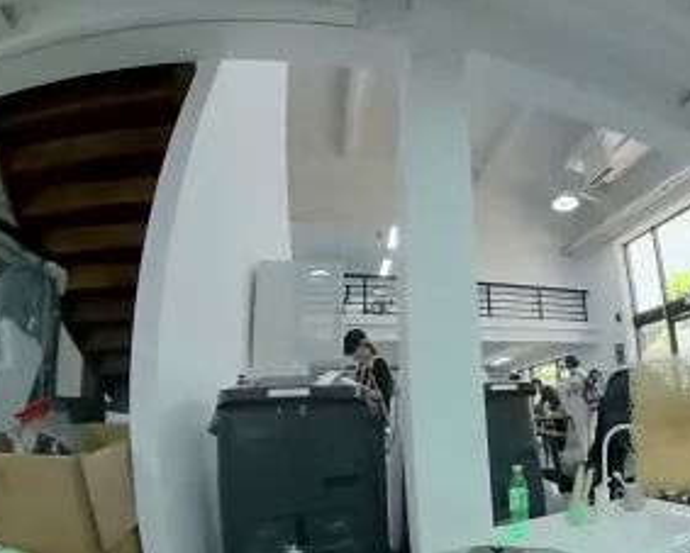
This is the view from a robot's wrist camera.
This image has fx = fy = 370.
**Question:** In terms of depth, which comes first from the camera: the surface at (388, 300) or the surface at (259, 305)?
[A] the surface at (259, 305)
[B] the surface at (388, 300)
**Answer:** A

**Question:** Out of the surface at (586, 35) and the surface at (293, 334), which one is the farther away?
[A] the surface at (586, 35)
[B] the surface at (293, 334)
**Answer:** B

**Question:** How far away from the viewer does the surface at (276, 473) sit?
[A] 894 cm
[B] 226 cm
[C] 114 cm
[D] 450 cm
**Answer:** C

**Question:** Please verify whether the lens is less than 700 cm from the surface at (359, 176).
[A] No
[B] Yes
**Answer:** B

**Question:** If you measured straight from the surface at (586, 35) to the surface at (640, 529) with a ruler, what would you get?
[A] 436 cm
[B] 217 cm
**Answer:** B

